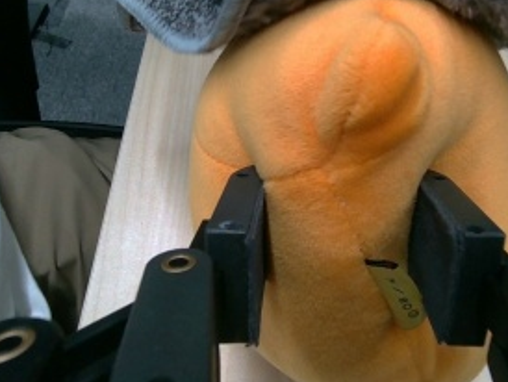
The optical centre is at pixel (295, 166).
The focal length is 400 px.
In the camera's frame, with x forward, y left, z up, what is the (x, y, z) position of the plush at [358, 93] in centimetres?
(7.6, -1.2, 1.4)
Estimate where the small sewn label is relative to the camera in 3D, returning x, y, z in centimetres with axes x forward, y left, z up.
(8.7, -2.2, -2.6)
